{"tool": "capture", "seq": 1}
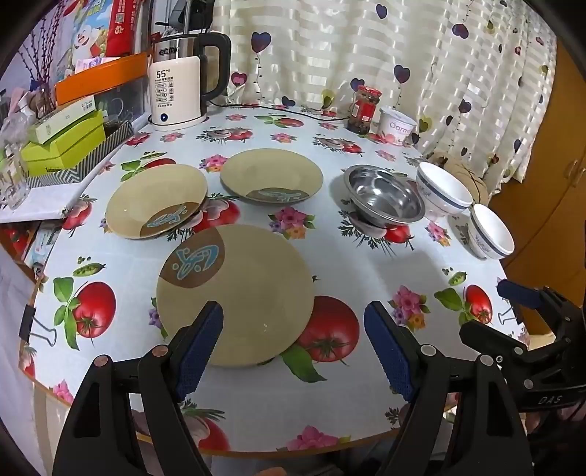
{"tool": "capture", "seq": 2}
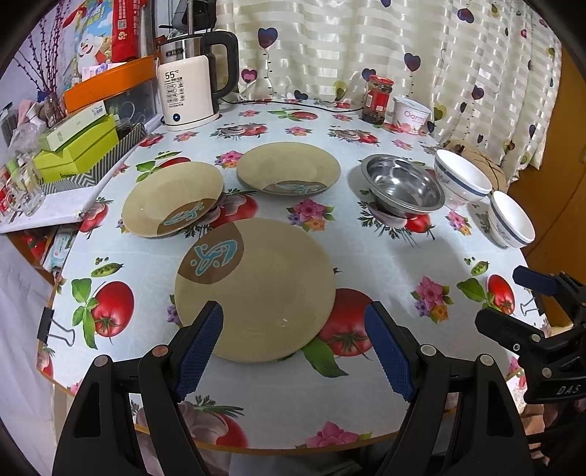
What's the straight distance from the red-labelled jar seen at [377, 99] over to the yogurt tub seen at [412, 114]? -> approximately 103 mm
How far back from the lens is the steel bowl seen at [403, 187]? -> approximately 310 mm
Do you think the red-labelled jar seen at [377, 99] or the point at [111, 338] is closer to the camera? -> the point at [111, 338]
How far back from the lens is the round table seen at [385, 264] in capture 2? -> approximately 232 mm
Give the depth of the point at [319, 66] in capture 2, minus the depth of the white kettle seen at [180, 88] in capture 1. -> 132 mm
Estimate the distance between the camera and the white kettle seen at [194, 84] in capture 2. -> approximately 367 mm
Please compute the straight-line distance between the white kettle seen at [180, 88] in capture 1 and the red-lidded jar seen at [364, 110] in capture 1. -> approximately 452 mm
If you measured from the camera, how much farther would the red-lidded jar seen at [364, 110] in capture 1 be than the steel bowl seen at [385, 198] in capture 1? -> approximately 156 mm
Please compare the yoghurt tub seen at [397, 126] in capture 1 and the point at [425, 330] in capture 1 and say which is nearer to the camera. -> the point at [425, 330] in capture 1
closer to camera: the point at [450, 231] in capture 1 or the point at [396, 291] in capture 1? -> the point at [396, 291] in capture 1
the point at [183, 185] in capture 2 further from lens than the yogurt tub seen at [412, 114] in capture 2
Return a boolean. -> false
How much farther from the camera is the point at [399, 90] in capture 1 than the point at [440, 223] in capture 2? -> 263 mm
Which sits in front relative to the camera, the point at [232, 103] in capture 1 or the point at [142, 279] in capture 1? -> the point at [142, 279] in capture 1
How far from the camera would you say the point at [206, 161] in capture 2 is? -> approximately 340 mm
